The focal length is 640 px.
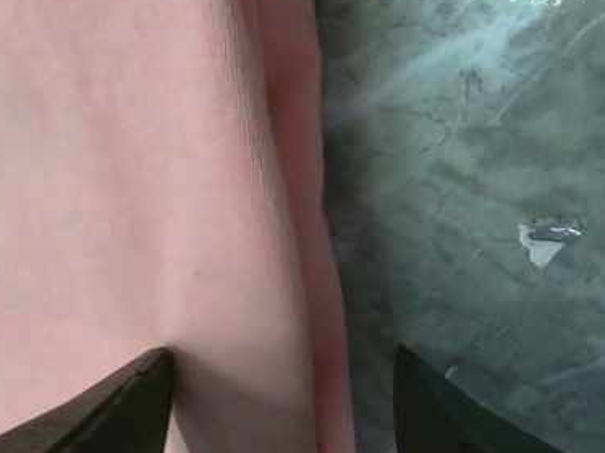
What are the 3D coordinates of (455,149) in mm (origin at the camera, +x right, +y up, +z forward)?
(31, 15, 132)

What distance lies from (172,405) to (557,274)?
9.0 cm

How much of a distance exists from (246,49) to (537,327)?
0.268 ft

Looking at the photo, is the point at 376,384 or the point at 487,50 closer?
the point at 487,50

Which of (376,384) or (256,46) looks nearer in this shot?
(256,46)

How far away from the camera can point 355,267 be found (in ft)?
0.486

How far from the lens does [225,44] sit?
4.38 inches

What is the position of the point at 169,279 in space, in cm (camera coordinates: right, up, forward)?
(-2.8, -1.1, 13.4)

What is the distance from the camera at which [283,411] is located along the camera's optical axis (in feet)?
0.416

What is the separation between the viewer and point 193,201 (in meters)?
0.124

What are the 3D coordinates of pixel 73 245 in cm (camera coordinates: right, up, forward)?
(-5.5, -0.5, 15.2)

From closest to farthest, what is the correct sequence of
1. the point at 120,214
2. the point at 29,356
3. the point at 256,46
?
1. the point at 256,46
2. the point at 120,214
3. the point at 29,356

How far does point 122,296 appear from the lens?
5.89 inches

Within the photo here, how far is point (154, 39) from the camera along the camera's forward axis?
11.7cm

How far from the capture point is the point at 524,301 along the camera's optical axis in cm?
13.3

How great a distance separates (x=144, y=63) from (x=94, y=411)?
63 millimetres

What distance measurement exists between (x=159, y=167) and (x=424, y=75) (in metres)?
0.056

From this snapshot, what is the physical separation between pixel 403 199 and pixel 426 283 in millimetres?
20

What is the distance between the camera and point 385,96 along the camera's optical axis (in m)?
0.135

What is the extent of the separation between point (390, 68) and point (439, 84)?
1.1 centimetres

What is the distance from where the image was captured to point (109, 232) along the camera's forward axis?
0.145 metres

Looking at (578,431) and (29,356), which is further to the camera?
(29,356)

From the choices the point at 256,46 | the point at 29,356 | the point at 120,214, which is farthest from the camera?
the point at 29,356
